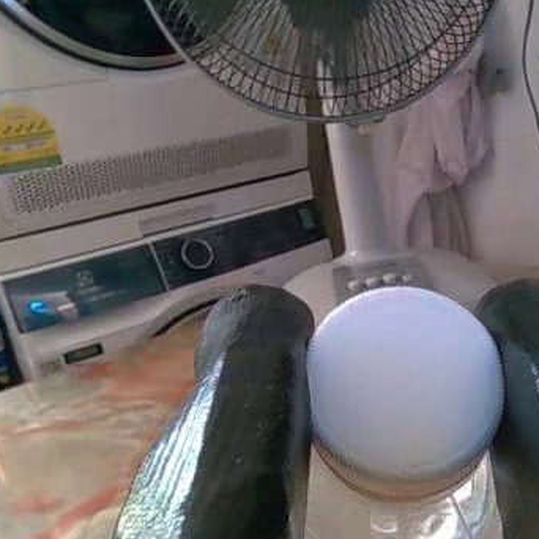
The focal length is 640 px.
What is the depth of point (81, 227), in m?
0.901
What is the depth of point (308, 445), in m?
0.077
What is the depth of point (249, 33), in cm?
56.4
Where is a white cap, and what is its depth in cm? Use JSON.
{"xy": [402, 363], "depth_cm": 8.6}
